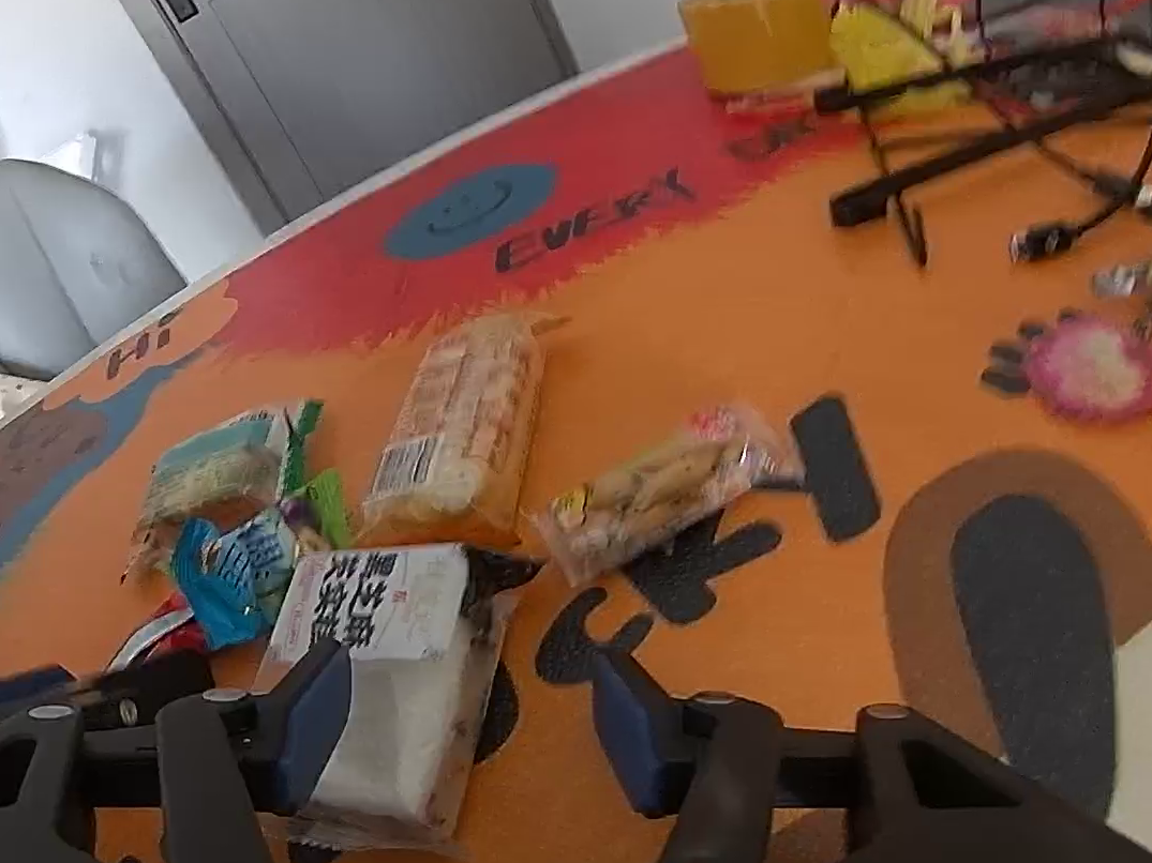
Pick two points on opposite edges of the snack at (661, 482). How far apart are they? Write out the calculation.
True size ≈ 2.1 cm
Edges: (646, 451), (683, 528)
Apparent size = √((683 − 646)² + (528 − 451)²) = 85 px
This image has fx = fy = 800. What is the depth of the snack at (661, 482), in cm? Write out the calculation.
Distance from the camera = focal length × true size / apparent size = 800 × 2.1 / 85 = 19.8 cm
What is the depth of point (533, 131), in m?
0.442
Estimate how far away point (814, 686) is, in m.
0.149
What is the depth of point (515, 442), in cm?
22.1
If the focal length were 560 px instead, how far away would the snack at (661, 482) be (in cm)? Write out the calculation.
Distance from the camera = focal length × true size / apparent size = 560 × 2.1 / 85 = 13.8 cm
